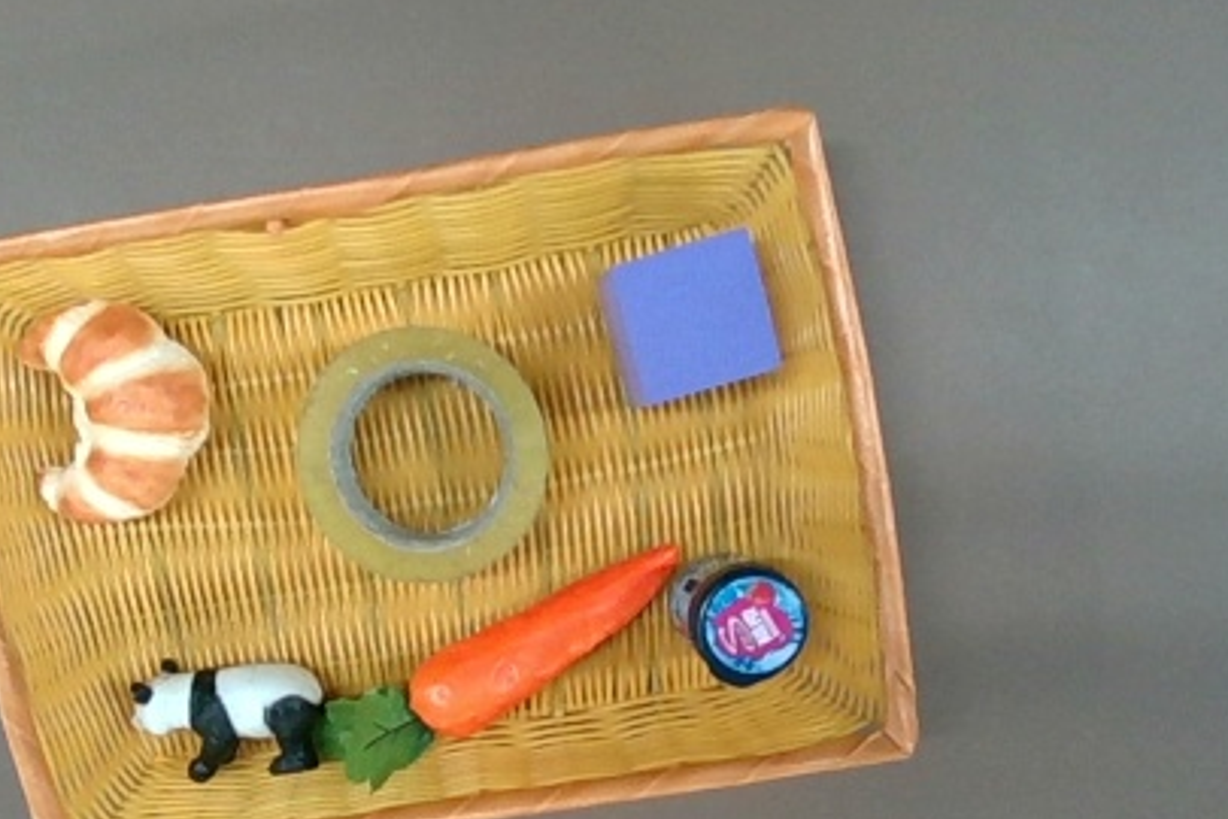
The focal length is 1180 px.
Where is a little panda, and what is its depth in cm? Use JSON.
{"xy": [262, 699], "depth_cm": 54.1}
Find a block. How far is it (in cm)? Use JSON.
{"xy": [692, 326], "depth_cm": 49.2}
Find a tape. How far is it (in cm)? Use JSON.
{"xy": [395, 356], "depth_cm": 50.6}
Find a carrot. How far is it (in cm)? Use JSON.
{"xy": [510, 659], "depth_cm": 54.0}
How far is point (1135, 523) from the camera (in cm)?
56.9
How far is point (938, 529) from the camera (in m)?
0.57
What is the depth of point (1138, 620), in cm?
57.5
